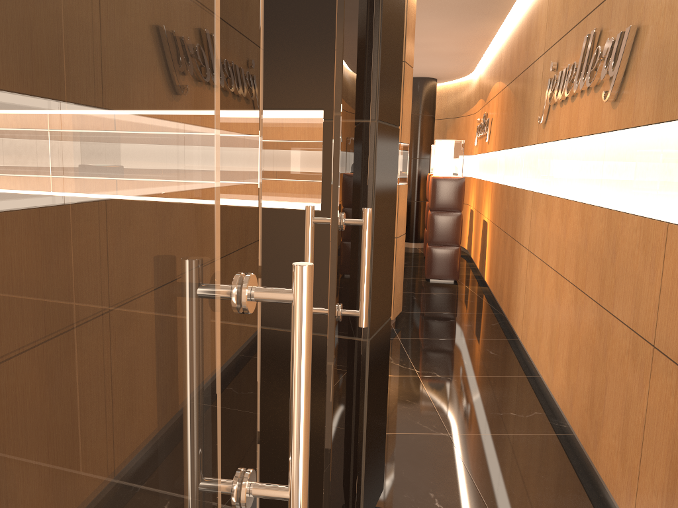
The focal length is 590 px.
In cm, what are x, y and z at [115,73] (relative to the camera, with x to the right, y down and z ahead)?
(-14, -11, 36)

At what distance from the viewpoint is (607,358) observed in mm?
2980

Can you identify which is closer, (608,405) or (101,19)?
(101,19)

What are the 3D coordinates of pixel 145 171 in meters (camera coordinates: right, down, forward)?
(-0.14, -0.06, 0.41)

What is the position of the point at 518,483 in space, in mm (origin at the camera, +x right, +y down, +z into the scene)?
(946, 1212, 3103)

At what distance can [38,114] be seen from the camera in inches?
11.5

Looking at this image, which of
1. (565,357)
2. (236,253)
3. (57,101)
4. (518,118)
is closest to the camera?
(57,101)

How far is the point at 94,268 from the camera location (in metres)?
0.35

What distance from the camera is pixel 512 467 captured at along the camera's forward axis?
3257mm

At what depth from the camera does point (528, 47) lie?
18.5 ft

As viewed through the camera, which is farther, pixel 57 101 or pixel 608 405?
pixel 608 405

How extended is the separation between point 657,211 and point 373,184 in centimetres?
122

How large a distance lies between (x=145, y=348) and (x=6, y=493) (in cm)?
15

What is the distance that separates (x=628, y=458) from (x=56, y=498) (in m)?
2.84

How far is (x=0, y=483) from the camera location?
0.28 metres

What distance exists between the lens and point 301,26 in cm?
230

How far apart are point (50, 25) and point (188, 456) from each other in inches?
14.5

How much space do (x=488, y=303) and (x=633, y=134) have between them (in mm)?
4557

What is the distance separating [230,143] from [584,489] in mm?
3138

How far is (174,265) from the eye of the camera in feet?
1.54

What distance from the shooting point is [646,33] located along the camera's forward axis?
8.77 ft

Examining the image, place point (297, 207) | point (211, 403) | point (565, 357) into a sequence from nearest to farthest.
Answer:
1. point (211, 403)
2. point (297, 207)
3. point (565, 357)

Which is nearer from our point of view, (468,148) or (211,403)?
(211,403)
